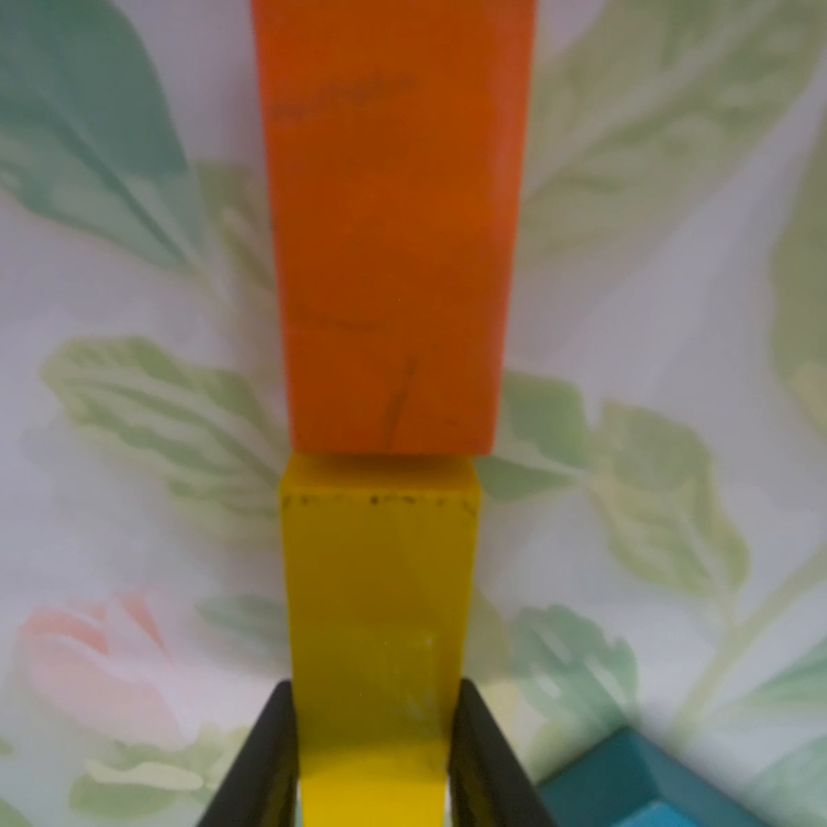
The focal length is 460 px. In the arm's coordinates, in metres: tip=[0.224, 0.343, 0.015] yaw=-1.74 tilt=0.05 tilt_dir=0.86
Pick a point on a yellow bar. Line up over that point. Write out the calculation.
Yellow bar: pixel (378, 629)
Spot straight below the gripper: (378, 687)
Gap right in the image ≈ 0.000 m
Gap up in the image ≈ 0.026 m
Image right, in the arm's axes = (cos(yaw), sin(yaw)) = (cos(-1.74), sin(-1.74)) = (-0.168, -0.986)
Image up, in the arm's axes = (-sin(yaw), cos(yaw)) = (0.986, -0.168)
Move = gap right × image right + gap up × image up = 0.000 × (-0.168, -0.986) + 0.026 × (0.986, -0.168) = (0.026, -0.004) m
Target = tip + move = (0.224, 0.343) + (0.026, -0.004) = (0.250, 0.339) m
Length of the move = √(0.026² + (-0.004)²) = 0.026 m
Already lined up (within 0.02 m)? 0.026 ≥ 0.02, so no
